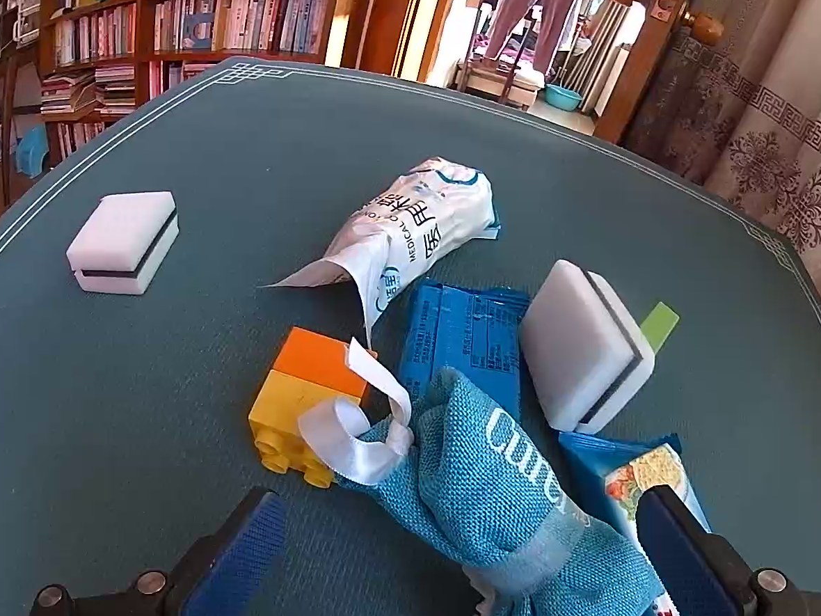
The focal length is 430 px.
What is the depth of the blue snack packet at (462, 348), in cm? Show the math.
Actual span ~ 4.5 cm
Edges: (404, 343), (518, 354)
Apparent span = sqrt((518 - 404)**2 + (354 - 343)**2) = 115 px
Depth = focal length * actual span / apparent span = 430 * 4.5 / 115 = 16.8 cm
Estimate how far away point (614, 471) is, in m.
0.151
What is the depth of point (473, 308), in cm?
17.8
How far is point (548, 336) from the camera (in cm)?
17.2
